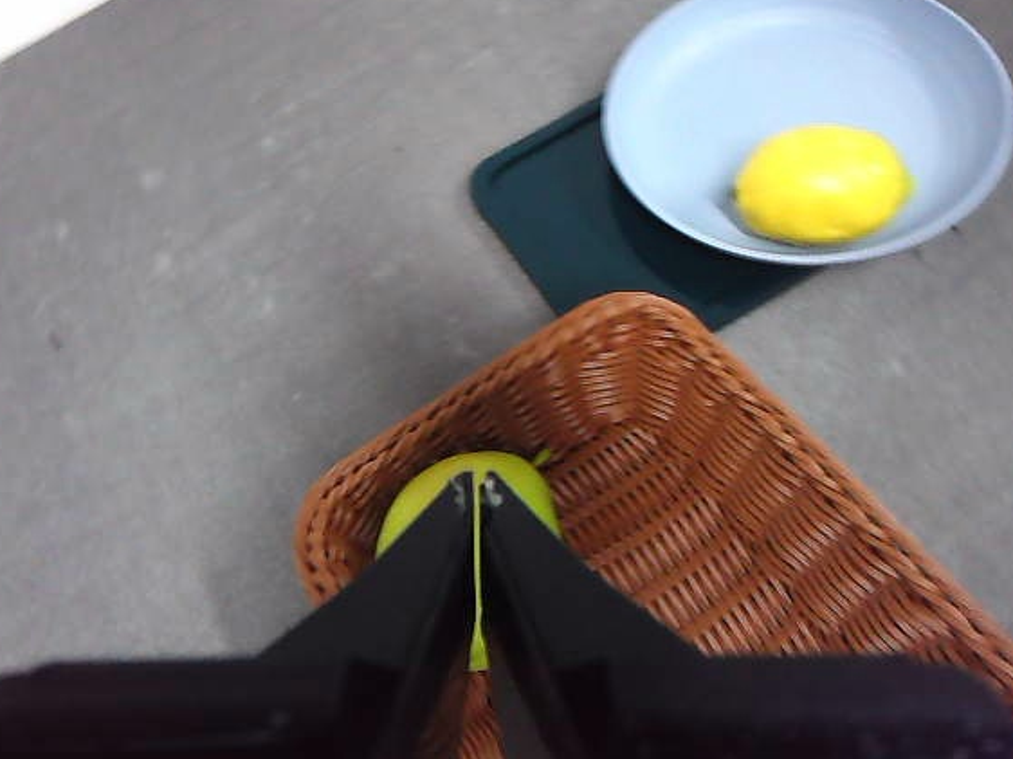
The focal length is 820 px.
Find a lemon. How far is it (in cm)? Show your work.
Position in the image: (817, 184)
Endpoints: (824, 125), (824, 242)
Size in the image = 242 - 125 = 117 px
Real size: about 5.7 cm
Distance = focal length * real size / size in the image = 820 * 5.7 / 117 = 39.9 cm
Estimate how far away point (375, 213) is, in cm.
49.9
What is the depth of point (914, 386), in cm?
38.5
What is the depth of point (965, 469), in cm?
36.2
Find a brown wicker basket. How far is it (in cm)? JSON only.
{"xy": [698, 494], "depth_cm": 37.1}
